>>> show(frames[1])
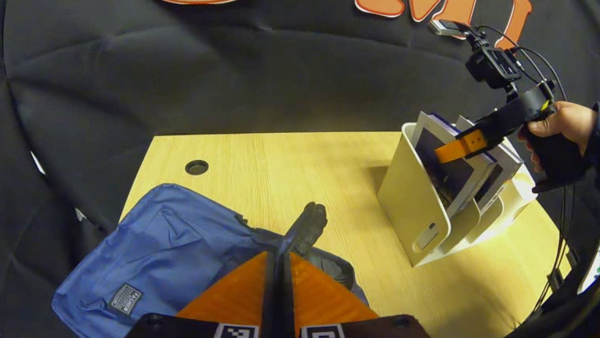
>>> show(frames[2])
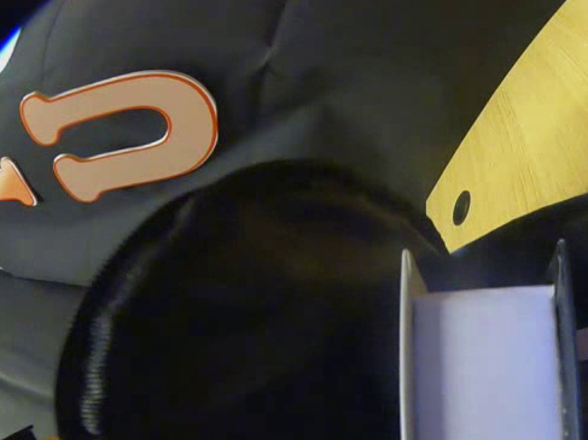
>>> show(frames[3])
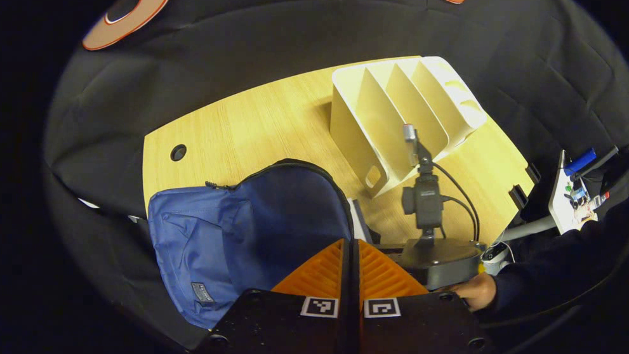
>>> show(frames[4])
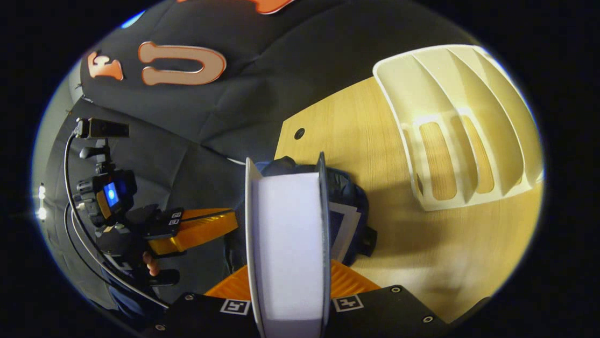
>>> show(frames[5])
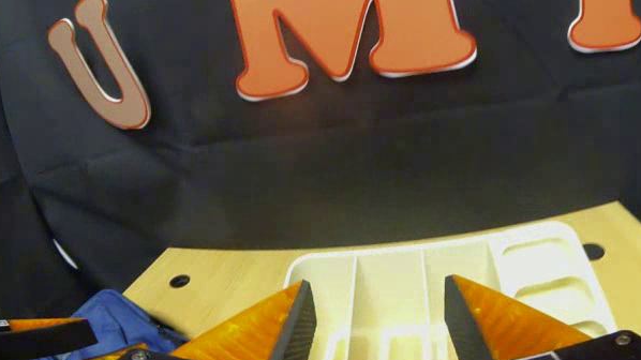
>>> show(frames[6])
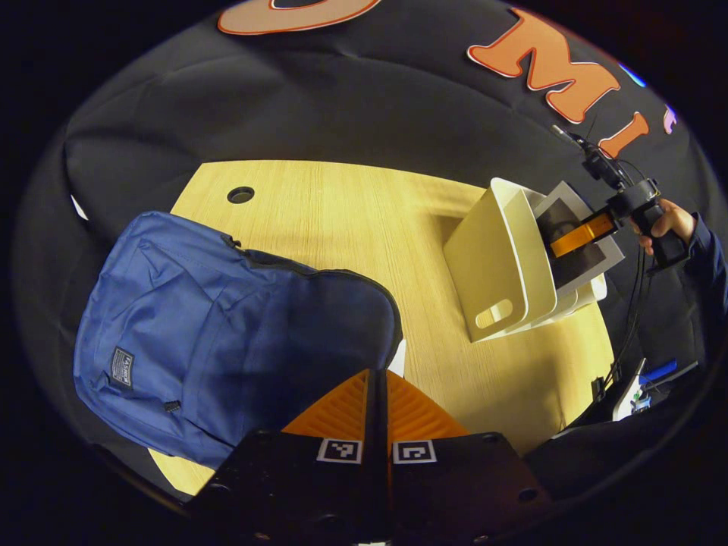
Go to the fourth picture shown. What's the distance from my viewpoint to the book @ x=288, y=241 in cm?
8.0
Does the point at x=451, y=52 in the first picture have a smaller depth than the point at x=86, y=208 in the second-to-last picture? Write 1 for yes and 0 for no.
1
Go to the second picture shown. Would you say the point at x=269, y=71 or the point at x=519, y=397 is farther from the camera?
point at x=269, y=71
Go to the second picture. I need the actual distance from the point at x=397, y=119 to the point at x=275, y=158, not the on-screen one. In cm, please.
20.0
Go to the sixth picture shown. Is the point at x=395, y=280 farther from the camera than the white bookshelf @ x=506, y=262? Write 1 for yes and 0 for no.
1
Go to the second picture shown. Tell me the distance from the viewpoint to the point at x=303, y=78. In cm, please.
48.4
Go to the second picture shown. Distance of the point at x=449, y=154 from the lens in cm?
61.1
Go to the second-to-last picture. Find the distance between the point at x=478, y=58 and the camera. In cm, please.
38.9
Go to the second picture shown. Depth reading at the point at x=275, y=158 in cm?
62.4
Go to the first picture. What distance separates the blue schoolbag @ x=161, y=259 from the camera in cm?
26.9
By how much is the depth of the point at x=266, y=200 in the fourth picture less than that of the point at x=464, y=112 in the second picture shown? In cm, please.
43.7
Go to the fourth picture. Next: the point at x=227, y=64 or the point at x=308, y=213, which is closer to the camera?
point at x=308, y=213
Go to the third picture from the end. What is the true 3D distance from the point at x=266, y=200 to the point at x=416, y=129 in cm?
37.5
